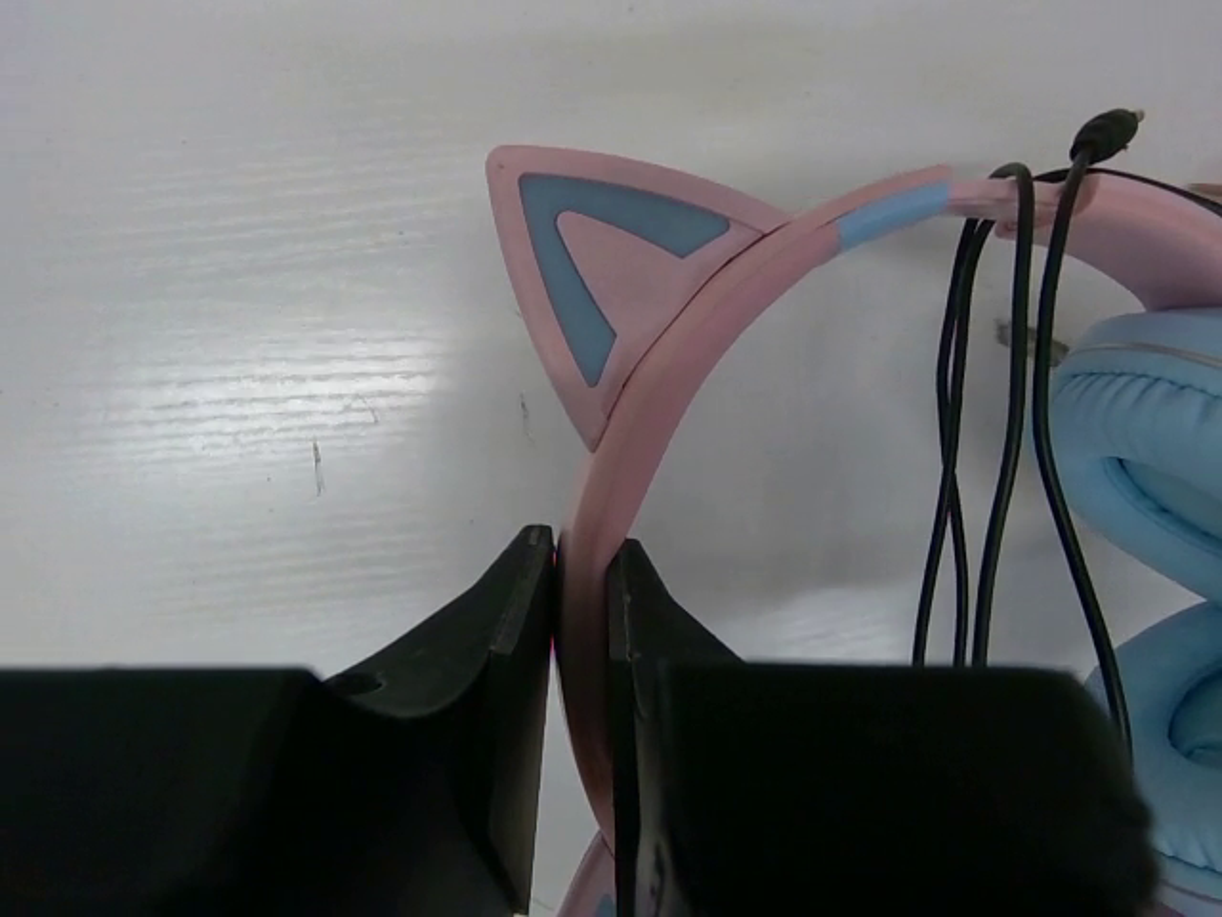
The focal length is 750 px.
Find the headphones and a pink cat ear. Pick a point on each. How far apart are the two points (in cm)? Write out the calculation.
Headphones: pixel (642, 266), depth ≈ 13.0 cm
Pink cat ear: pixel (613, 239), depth ≈ 13.0 cm
Difference in the image plane ≈ 0.7 cm
Depth difference = 13.0 - 13.0 = 0.0 cm
Straight-line distance = √(difference in the image plane² + depth difference²) = √(0.7² + 0.0²) = 0.7 cm
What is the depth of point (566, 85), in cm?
21.7
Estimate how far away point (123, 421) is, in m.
0.21
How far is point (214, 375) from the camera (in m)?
0.21
